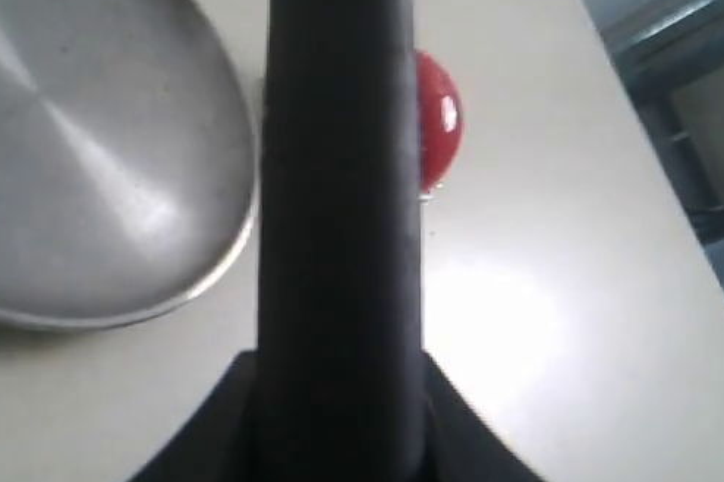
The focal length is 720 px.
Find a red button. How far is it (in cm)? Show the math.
Location: (440, 100)
Edge pixels: (439, 64), (443, 178)
Apparent size = sqrt((443 - 439)**2 + (178 - 64)**2) = 114 px
Physical size ~ 6.2 cm
Depth = focal length * physical size / apparent size = 720 * 6.2 / 114 = 39.2 cm
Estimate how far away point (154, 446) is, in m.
0.265
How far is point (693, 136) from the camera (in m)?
3.975
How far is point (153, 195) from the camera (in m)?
0.309
